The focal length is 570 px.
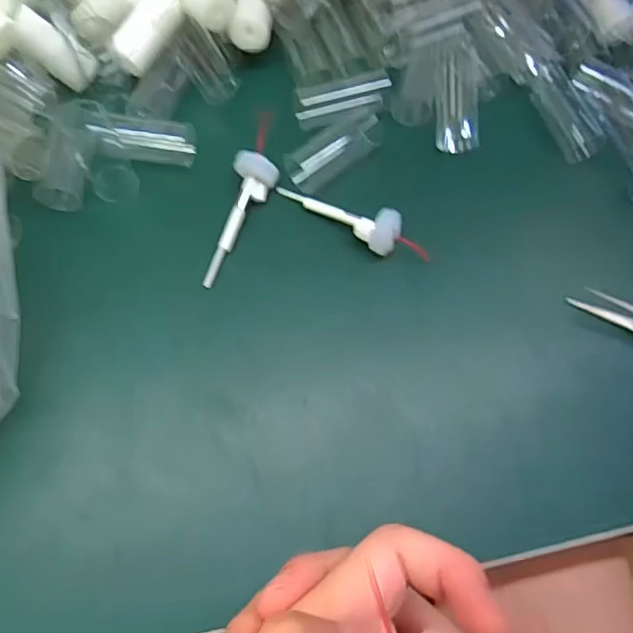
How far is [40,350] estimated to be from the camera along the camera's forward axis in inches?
9.75

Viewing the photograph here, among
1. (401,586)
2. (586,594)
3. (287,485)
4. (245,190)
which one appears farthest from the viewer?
(586,594)

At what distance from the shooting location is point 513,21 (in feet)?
0.99

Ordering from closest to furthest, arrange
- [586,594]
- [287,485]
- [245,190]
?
[287,485]
[245,190]
[586,594]

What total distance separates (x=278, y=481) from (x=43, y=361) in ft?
0.37

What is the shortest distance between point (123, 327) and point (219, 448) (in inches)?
2.78

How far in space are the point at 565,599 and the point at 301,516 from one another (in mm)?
208

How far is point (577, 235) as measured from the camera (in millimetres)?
291

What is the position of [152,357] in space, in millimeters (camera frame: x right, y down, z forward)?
(-74, 18, 256)

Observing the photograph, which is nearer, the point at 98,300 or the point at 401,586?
the point at 401,586

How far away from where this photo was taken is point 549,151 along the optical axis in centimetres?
29.6

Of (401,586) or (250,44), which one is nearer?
(401,586)

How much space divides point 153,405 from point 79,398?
0.03 m

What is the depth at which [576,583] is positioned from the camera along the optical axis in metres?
0.35

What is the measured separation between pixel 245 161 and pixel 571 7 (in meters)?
0.20

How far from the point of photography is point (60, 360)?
249mm

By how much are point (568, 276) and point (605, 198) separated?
0.05 meters

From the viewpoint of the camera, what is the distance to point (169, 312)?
10.35 inches

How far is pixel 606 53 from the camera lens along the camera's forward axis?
12.04 inches

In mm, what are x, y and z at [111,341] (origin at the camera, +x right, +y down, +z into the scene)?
(-92, 11, 256)

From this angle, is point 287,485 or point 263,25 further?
point 263,25

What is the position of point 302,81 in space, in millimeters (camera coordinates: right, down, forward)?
(-7, -123, 298)

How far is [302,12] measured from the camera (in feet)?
1.01
